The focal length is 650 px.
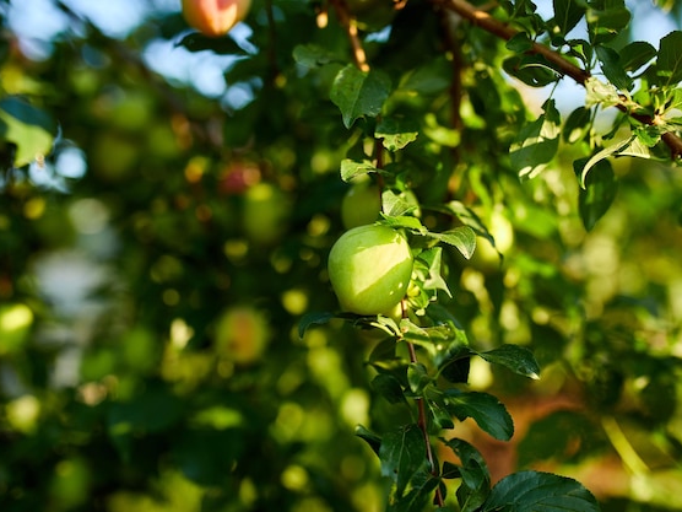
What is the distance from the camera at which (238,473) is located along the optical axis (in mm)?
986

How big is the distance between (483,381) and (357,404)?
0.24m

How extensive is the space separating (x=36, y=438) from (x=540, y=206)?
814mm

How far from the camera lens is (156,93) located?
4.31 ft

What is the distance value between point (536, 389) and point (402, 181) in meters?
1.69

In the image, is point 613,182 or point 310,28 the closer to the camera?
point 613,182

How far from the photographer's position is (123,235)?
1330mm

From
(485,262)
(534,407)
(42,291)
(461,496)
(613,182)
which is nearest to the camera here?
(461,496)

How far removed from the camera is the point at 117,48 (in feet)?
4.09

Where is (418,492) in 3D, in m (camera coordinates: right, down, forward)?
(0.06, 0.18, 0.49)

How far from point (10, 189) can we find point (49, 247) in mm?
165

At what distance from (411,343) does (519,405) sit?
6.44 feet

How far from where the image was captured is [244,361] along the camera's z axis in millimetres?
1062

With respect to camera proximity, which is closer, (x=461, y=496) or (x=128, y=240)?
(x=461, y=496)

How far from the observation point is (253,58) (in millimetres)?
882

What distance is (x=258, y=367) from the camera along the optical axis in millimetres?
1063

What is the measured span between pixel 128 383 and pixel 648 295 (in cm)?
96

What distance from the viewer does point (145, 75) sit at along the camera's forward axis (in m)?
1.29

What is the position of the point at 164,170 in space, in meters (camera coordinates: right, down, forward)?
(-0.34, -0.17, 1.25)

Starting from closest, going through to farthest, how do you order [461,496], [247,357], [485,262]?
[461,496], [485,262], [247,357]

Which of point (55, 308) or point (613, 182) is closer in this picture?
point (613, 182)

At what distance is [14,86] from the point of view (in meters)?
1.10

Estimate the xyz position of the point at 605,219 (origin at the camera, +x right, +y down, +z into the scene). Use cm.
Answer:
(74, -10, 179)
